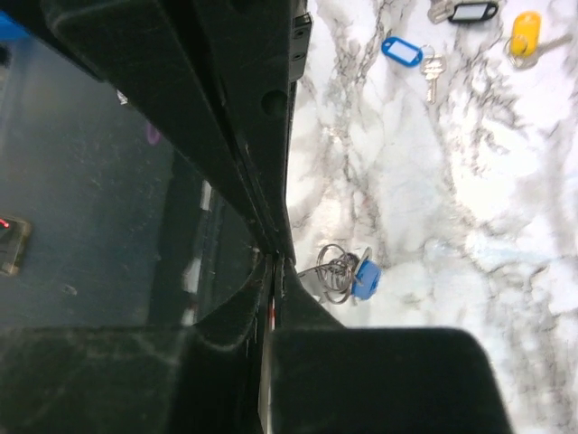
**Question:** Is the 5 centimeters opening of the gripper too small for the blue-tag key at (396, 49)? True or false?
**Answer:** False

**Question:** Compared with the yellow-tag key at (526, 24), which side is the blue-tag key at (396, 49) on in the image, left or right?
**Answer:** Left

